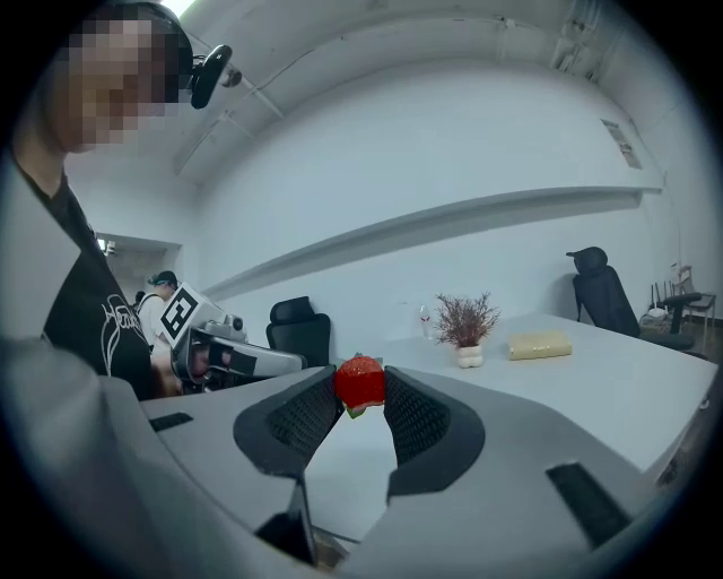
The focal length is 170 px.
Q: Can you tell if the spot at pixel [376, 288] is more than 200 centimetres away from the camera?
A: no
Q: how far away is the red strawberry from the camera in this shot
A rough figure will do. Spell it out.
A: ten centimetres
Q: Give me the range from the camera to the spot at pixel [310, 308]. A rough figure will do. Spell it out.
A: one hundred seventeen centimetres
